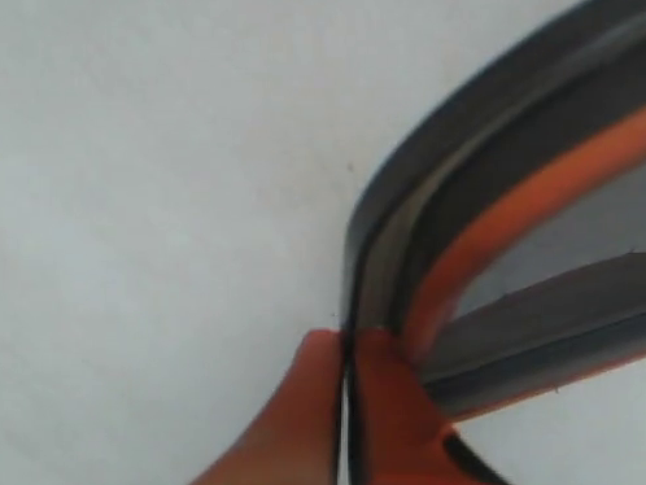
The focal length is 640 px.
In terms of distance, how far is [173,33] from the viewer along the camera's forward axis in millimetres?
135

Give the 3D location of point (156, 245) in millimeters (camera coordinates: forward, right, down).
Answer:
(165, -42, 1)

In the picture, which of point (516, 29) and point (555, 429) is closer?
point (516, 29)

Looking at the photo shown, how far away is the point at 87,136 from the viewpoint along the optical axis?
0.15m

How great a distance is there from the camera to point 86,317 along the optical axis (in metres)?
0.17

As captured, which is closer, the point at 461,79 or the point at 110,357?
the point at 461,79

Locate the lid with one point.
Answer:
(562, 180)

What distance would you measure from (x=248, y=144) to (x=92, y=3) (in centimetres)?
4.5

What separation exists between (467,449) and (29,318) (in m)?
0.13

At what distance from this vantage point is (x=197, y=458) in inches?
8.53

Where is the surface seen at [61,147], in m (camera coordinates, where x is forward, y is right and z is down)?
(0.146, -0.058, -0.022)

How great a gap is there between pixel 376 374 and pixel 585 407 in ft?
0.56

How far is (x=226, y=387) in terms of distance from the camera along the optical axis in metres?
0.20

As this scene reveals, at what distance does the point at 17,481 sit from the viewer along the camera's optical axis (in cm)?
20.9

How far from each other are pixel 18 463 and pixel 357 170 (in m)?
0.14

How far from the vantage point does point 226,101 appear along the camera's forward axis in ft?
0.48

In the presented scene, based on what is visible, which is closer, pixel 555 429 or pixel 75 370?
pixel 75 370

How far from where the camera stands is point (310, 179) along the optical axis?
0.16m
